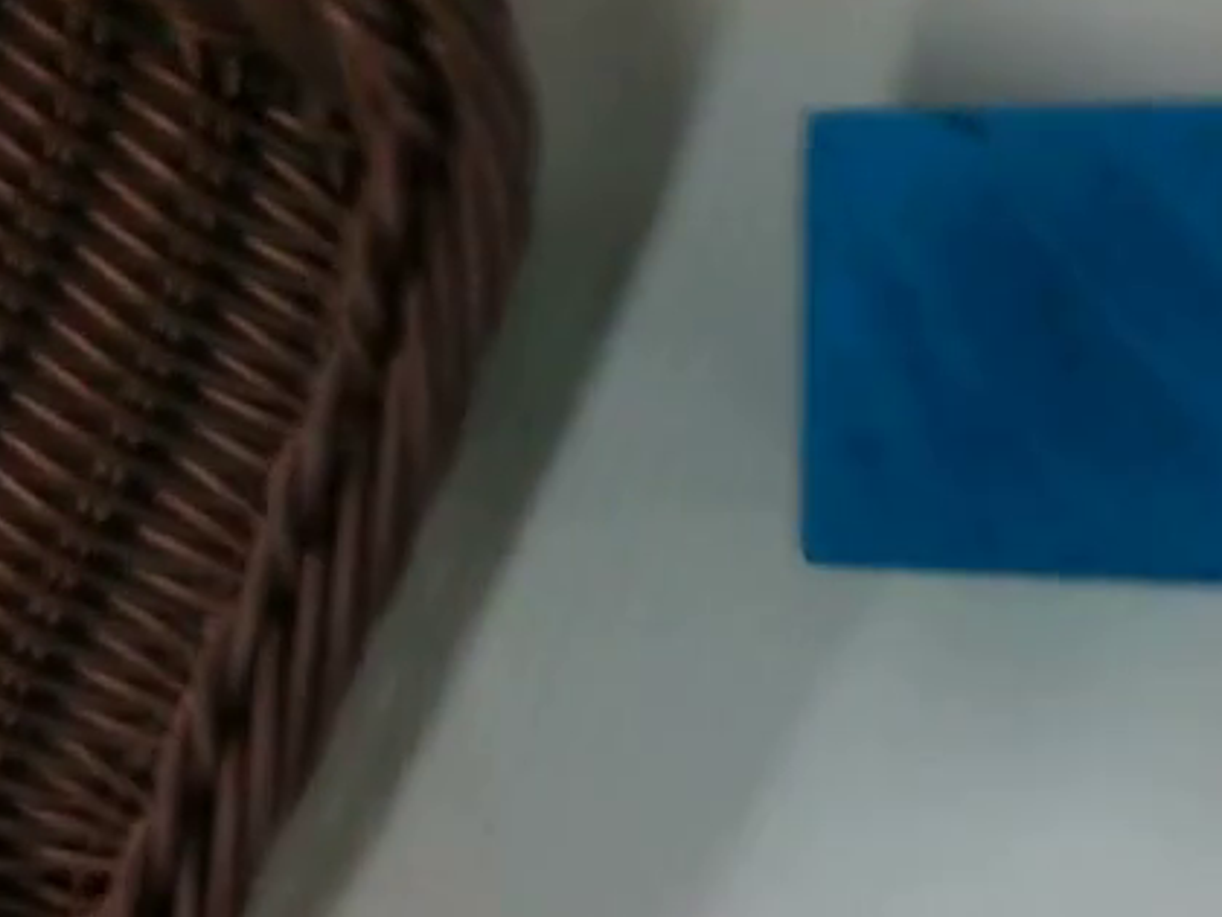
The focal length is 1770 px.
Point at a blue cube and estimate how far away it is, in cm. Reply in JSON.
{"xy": [1037, 403], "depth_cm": 18.7}
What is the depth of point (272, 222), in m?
0.24
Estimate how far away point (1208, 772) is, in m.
0.23
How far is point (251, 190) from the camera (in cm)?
24.4
